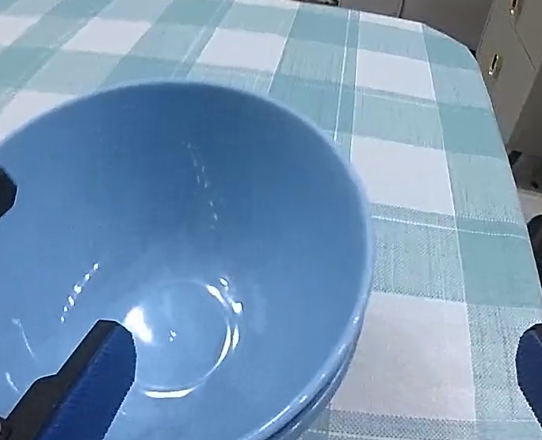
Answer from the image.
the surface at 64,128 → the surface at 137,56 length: 27 cm
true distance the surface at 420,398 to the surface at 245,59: 35 cm
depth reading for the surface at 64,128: 21 cm
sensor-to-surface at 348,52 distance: 47 cm
